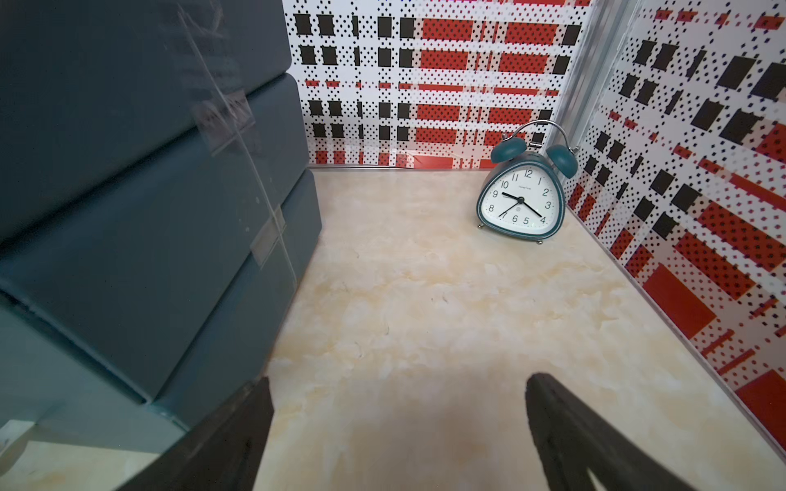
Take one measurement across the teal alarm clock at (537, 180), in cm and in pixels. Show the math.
True span ≈ 6.7 cm
Edge pixels: (494, 168), (561, 187)
Span in pixels = √((561 − 494)² + (187 − 168)²) = 70 px
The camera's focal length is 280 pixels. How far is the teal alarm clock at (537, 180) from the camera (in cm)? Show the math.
Depth = focal length × true span / span in pixels = 280 × 6.7 / 70 = 26.8 cm
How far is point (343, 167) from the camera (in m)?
0.438
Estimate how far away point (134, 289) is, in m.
0.099
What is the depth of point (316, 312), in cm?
24.2
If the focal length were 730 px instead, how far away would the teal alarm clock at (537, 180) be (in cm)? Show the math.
Depth = focal length × true span / span in pixels = 730 × 6.7 / 70 = 69.9 cm
